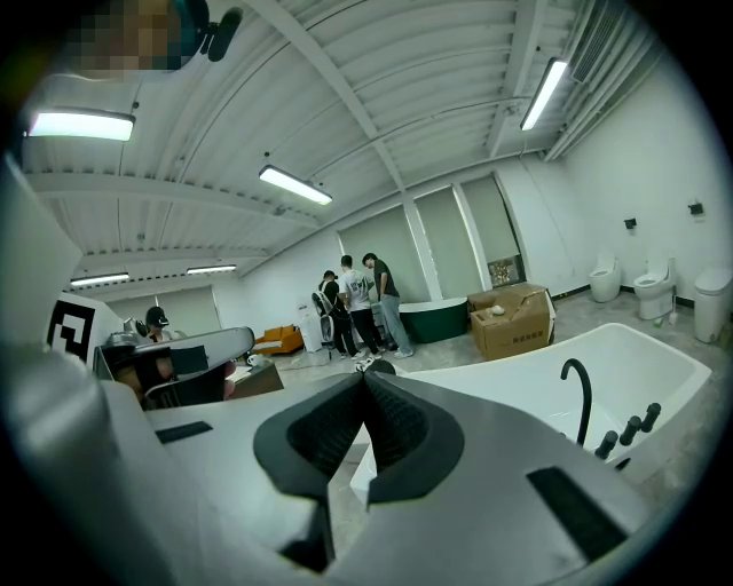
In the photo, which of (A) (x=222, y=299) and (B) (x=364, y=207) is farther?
(A) (x=222, y=299)

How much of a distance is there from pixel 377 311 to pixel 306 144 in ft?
8.396

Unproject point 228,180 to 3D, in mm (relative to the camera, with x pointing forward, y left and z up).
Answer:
(1482, 1597, 1269)

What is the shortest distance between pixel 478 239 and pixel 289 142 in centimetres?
303.1

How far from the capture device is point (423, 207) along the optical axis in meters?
2.937

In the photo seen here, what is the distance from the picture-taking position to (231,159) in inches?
49.01

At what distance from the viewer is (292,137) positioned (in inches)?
52.15

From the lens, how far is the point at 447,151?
6.883 ft

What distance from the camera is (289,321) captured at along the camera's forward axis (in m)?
4.392

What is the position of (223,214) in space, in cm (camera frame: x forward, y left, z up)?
(207.0, 217.1, 114.5)

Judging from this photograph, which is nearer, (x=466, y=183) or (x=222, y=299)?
(x=466, y=183)

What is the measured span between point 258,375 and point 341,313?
5.640 feet

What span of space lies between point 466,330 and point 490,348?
1.036 meters

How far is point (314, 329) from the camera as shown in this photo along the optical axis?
3.761 metres

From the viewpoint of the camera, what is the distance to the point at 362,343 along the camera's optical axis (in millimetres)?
3100

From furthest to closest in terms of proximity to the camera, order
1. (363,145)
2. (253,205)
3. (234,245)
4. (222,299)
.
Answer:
1. (222,299)
2. (234,245)
3. (253,205)
4. (363,145)

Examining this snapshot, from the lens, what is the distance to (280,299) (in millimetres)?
4470

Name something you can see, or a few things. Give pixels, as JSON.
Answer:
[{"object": "bathtub", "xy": [653, 350]}]
